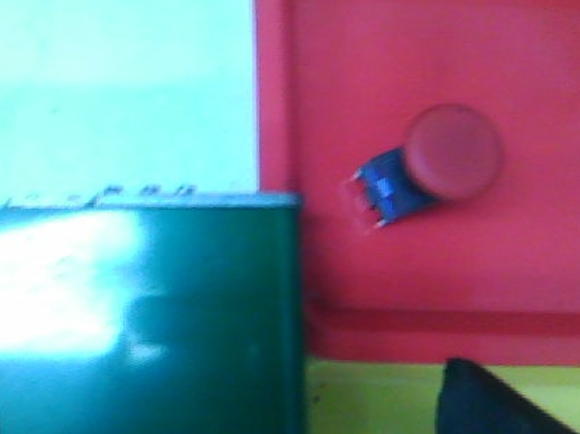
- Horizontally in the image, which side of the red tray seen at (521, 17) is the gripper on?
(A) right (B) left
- (B)
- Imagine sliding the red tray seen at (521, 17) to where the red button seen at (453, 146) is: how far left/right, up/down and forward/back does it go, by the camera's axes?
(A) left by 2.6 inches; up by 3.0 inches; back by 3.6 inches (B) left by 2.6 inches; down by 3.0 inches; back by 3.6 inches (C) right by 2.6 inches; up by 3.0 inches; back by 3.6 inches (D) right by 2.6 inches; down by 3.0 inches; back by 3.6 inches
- (B)
